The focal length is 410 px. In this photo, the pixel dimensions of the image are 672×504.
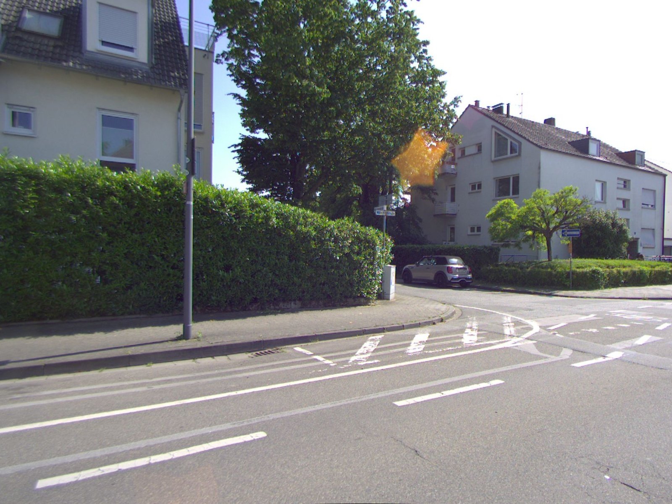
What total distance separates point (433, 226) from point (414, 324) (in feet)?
81.1

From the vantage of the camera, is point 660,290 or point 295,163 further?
point 295,163

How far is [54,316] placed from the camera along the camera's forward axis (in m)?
8.17

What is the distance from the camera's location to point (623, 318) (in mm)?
9021

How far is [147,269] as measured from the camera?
8.59 meters

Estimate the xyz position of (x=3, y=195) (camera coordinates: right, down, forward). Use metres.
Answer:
(-5.57, -0.92, 7.41)

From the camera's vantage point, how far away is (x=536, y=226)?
1988 cm

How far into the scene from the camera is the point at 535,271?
17775 millimetres

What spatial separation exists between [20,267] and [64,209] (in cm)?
118

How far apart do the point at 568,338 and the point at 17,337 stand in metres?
9.32

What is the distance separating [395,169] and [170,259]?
74.6 ft

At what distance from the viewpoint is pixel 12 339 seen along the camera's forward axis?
272 inches

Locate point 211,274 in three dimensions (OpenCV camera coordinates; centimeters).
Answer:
(-270, 46, 920)

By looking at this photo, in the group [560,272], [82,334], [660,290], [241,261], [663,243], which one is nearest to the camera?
[82,334]

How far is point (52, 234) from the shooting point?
802 centimetres

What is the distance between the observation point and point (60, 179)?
25.8ft

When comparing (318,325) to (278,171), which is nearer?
(318,325)

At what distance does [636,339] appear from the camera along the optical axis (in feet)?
23.1

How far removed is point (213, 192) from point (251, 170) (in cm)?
1005

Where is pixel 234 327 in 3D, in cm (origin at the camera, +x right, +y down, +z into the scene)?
(-189, 136, 790)

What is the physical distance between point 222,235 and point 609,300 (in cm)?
1176

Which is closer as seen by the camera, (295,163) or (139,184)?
(139,184)

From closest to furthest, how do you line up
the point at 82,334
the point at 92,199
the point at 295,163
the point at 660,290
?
the point at 82,334 < the point at 92,199 < the point at 660,290 < the point at 295,163
